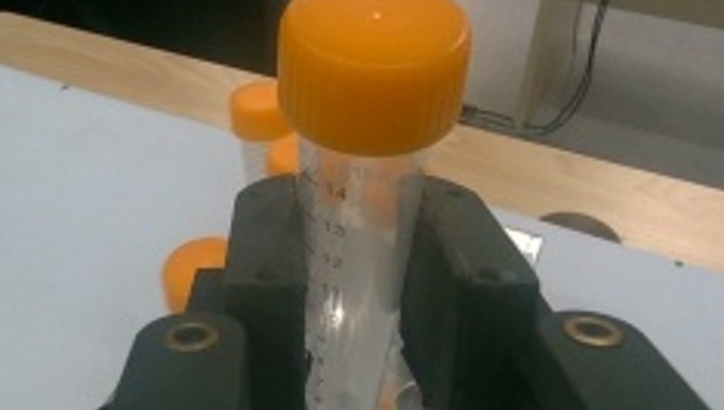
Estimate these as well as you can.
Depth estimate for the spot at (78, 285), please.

0.32 m

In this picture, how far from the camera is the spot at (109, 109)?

0.44 m

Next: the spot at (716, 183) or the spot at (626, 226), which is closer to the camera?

the spot at (626, 226)

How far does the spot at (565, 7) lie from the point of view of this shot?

1.51 m

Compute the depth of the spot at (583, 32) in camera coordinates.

1.65 m

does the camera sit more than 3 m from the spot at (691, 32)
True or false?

false

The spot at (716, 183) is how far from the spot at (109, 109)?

1.46 m

